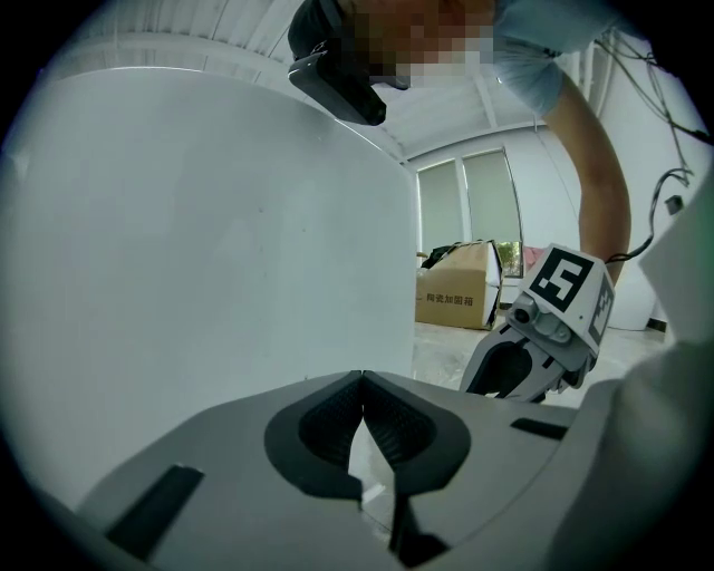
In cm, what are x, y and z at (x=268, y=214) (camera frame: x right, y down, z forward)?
(-9.4, -7.2, 15.2)

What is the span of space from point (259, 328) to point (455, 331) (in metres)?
1.268

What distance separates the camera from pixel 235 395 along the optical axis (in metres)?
0.132

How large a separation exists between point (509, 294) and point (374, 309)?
8.425 ft

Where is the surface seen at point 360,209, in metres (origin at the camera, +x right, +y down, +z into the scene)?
(0.000, -0.115, 0.241)

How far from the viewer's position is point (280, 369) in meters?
0.168

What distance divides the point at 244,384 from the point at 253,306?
0.085 meters

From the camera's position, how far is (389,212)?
11.46 inches

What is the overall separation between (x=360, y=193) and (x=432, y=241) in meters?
2.967

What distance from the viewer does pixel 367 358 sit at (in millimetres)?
271

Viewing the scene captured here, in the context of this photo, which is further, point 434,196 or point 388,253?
point 434,196

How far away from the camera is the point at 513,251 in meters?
1.951

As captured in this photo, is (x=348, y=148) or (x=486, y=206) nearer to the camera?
(x=348, y=148)

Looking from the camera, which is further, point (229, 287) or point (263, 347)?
point (263, 347)

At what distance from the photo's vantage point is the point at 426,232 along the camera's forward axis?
2.895m

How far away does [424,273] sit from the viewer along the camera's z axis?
53.08 inches

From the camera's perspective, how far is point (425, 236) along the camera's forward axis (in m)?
2.924

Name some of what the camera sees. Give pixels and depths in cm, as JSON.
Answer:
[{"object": "cardboard box", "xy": [456, 289], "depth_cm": 115.5}]
